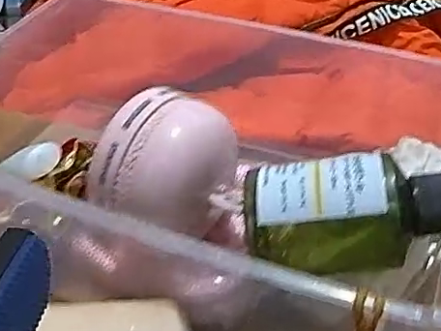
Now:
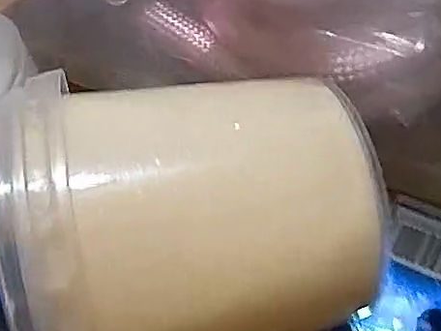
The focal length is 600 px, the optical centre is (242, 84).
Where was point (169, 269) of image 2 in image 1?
out of view
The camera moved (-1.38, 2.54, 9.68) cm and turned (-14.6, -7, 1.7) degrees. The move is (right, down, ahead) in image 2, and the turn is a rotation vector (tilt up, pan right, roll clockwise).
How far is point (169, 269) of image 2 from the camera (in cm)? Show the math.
In image 1: out of view, so can't triangulate
Depth by eye: about 8.8 cm
